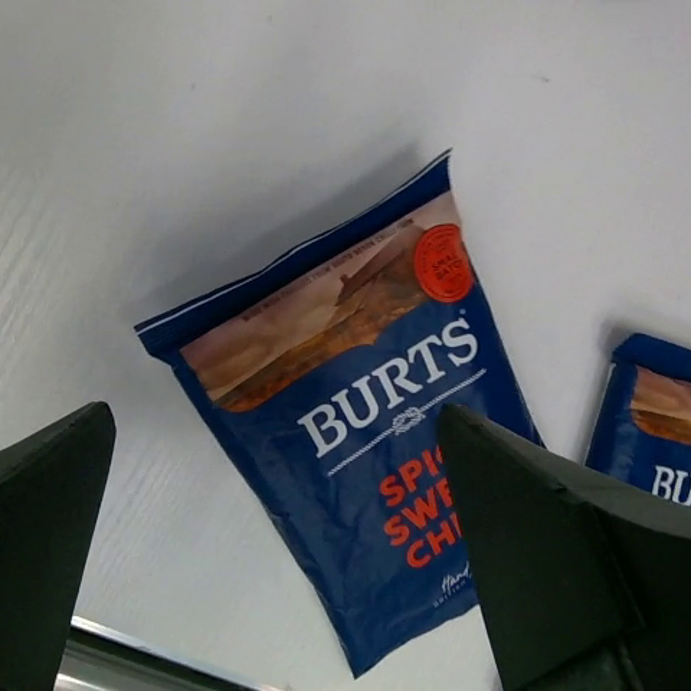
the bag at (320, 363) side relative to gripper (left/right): right
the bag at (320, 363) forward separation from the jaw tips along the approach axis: 4.9 cm
